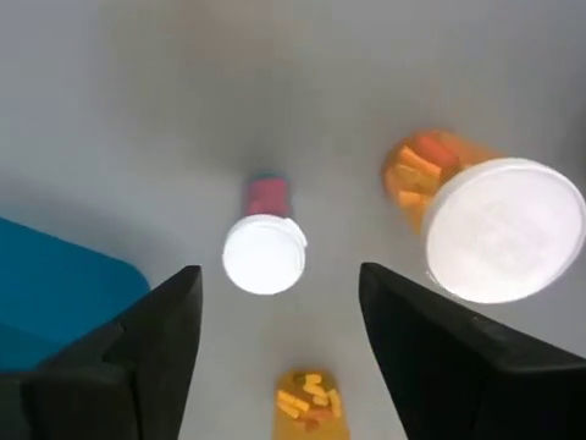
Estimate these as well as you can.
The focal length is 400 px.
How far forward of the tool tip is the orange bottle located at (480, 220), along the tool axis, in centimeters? 1.4
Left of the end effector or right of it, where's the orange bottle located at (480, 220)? right
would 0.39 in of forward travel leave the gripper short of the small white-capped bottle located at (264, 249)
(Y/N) Y
